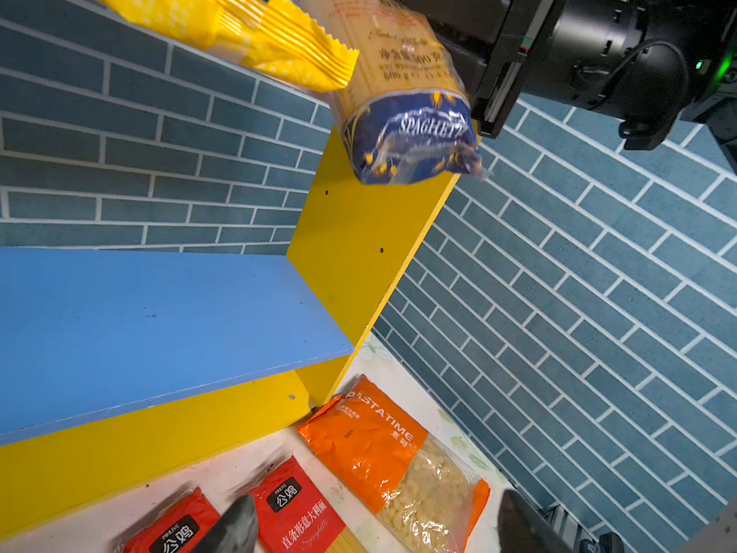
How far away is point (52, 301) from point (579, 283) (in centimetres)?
69.4

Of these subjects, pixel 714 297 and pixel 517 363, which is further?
pixel 517 363

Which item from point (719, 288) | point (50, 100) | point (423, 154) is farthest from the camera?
point (719, 288)

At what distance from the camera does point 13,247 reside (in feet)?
1.482

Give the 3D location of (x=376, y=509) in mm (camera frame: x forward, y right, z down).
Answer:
(433, 10, 291)

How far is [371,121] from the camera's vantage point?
0.542ft

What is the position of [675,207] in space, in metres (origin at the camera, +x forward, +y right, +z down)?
(0.494, 0.442, -0.090)

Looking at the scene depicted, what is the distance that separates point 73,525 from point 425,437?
43.1 centimetres

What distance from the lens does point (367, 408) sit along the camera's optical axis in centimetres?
52.4

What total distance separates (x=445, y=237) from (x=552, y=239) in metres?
0.201

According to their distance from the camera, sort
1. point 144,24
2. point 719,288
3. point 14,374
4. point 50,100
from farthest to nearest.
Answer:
point 719,288 > point 50,100 > point 14,374 > point 144,24

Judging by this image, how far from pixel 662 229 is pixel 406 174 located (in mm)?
525

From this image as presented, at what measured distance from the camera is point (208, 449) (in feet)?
1.329

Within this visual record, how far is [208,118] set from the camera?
20.80 inches

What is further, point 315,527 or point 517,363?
point 517,363

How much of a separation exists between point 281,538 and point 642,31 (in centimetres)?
47.7

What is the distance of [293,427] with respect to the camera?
0.494 m

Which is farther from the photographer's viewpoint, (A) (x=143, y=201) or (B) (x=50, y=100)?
(A) (x=143, y=201)

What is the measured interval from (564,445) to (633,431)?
0.114 m

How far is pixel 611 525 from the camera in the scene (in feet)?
1.857

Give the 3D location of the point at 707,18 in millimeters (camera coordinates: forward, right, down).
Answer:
(186, 175, -123)

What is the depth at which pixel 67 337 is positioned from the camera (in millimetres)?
297

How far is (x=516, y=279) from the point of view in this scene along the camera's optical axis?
0.636 meters
